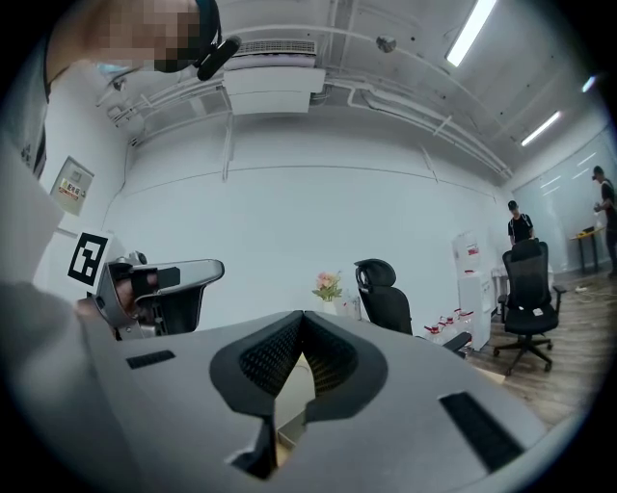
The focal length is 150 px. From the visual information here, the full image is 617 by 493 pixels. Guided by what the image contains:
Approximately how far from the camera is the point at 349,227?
48.09 inches

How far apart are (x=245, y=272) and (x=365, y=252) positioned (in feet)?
3.24

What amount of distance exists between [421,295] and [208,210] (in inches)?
83.02

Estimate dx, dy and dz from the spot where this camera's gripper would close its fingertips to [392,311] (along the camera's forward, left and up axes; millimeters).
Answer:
(494, -412, -282)

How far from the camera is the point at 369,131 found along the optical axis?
5.327 feet

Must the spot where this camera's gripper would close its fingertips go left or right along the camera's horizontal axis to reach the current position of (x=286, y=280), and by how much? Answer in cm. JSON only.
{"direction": "left", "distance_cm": 15.3}

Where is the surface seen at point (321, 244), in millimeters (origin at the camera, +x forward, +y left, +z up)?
(1162, -108, -19)

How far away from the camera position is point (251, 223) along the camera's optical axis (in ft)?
3.77

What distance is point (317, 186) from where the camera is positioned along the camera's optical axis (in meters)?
1.30

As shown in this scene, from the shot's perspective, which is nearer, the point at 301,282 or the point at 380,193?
the point at 301,282

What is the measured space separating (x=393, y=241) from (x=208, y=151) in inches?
83.91

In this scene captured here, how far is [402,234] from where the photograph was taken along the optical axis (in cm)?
126.0

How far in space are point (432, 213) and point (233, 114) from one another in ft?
8.32

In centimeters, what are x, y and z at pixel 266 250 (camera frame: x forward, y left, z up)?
(110.7, 32.3, -7.1)

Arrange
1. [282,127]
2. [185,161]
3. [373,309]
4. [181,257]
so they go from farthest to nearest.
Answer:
[282,127] > [185,161] > [181,257] > [373,309]

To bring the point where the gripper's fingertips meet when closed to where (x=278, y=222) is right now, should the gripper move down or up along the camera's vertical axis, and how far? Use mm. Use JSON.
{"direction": "up", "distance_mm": 207}

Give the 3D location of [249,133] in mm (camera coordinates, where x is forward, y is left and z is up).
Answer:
(1417, 694, 1282)

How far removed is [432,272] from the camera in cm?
119.0

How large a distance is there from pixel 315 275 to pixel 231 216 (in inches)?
33.73

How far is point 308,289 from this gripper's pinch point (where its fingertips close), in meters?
1.00

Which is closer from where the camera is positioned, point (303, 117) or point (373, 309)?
point (373, 309)

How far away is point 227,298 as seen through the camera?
98.7 centimetres

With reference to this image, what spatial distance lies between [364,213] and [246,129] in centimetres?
169.4

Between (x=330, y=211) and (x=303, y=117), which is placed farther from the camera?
(x=303, y=117)

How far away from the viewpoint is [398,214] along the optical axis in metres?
1.31

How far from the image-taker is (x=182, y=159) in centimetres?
122.1

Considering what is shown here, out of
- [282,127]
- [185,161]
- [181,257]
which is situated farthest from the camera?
[282,127]
